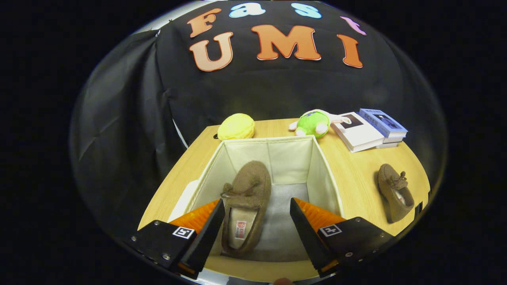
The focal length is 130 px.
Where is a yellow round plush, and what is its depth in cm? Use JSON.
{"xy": [236, 126], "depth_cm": 51.5}
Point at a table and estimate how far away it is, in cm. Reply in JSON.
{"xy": [356, 170], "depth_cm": 33.1}
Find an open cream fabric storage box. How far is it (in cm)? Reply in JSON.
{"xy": [293, 156], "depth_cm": 27.1}
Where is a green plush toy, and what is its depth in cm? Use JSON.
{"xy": [315, 123], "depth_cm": 43.7}
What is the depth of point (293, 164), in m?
0.288
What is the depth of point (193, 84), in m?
0.700
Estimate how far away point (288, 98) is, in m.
0.703
